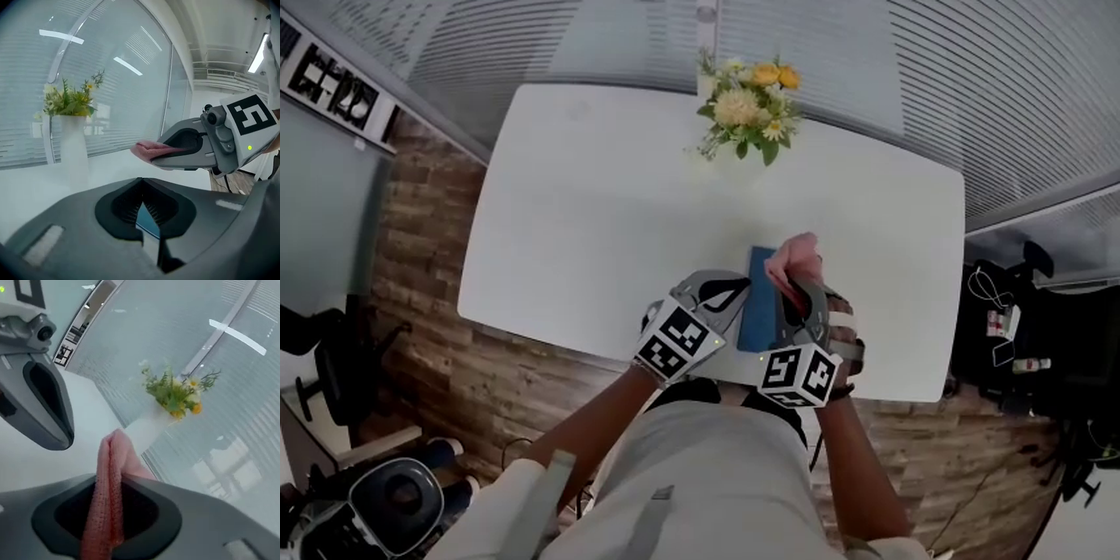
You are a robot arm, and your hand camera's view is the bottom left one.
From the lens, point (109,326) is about 82.5 cm away.
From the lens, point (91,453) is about 35.6 cm away.
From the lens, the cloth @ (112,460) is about 10.4 cm away.
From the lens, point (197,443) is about 46.6 cm away.
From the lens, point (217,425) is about 43.3 cm away.
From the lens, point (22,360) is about 6.1 cm away.
